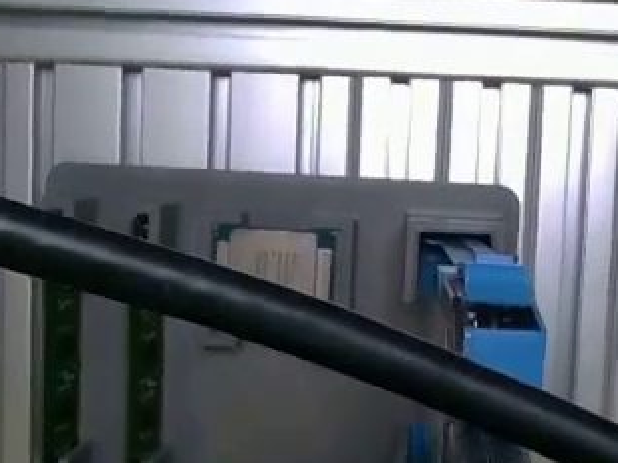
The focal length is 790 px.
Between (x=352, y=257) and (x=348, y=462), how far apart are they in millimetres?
93

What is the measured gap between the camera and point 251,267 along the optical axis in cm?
33.4

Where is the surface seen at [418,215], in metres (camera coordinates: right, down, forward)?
(0.047, -0.007, 0.331)

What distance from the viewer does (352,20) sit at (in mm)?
345

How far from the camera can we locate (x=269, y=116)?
0.351 m

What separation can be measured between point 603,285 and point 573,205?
0.124 ft

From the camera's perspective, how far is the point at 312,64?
1.139 ft

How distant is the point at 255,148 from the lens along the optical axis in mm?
352

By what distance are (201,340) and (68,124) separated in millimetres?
112

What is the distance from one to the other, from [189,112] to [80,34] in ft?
0.193

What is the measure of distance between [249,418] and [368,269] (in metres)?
0.086

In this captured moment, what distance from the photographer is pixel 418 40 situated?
0.341 metres

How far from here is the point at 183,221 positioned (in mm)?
348

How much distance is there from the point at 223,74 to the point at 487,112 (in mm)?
118

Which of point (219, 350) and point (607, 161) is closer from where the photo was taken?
point (607, 161)

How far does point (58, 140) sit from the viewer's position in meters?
0.364

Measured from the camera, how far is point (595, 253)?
33.3cm

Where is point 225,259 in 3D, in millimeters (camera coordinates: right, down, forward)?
(-34, 12, 337)

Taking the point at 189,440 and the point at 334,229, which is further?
the point at 189,440

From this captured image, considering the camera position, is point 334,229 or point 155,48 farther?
point 155,48

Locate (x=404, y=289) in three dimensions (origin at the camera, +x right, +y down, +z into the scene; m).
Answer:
(0.041, 0.025, 0.333)
